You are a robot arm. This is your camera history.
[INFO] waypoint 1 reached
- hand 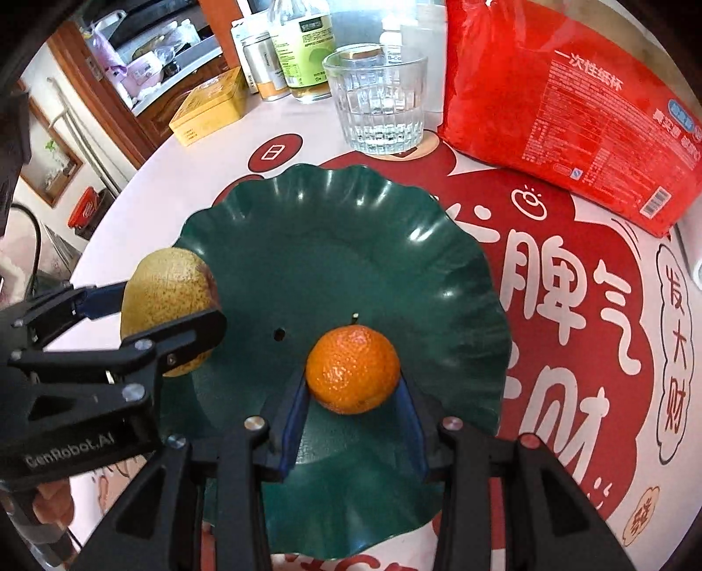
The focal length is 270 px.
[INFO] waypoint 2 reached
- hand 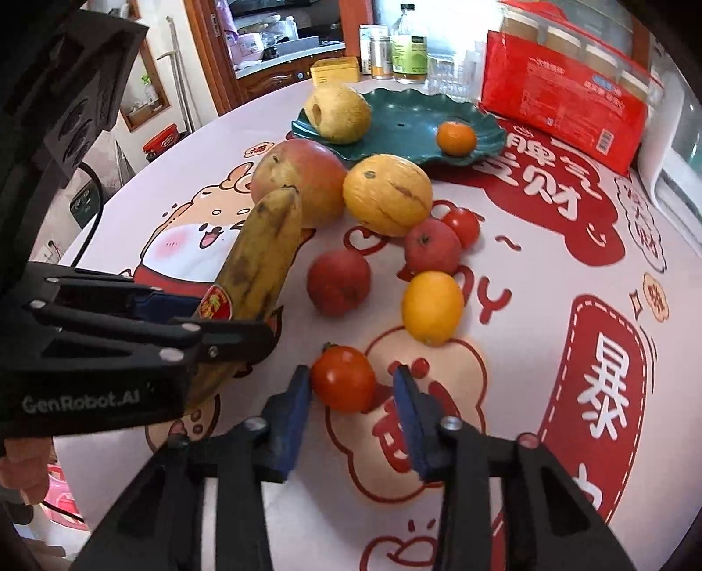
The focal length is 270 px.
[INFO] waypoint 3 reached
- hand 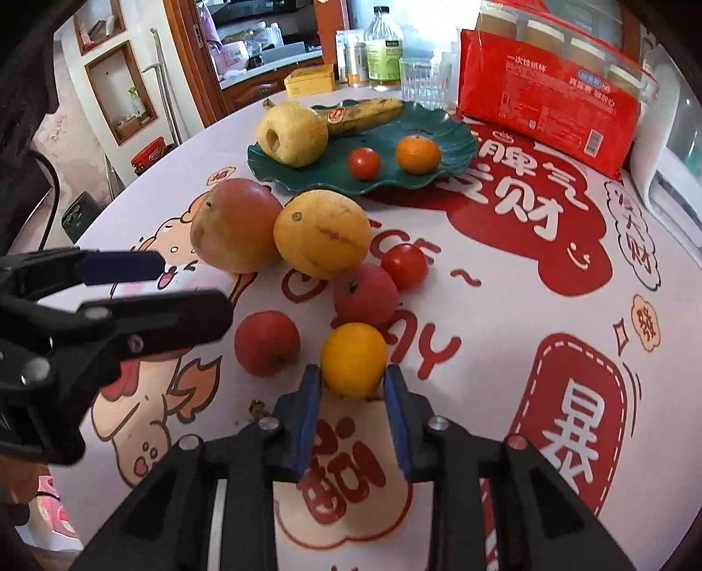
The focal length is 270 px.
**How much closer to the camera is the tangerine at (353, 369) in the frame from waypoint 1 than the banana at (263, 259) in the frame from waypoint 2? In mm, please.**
23

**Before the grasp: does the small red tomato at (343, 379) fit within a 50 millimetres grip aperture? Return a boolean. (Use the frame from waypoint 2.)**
True

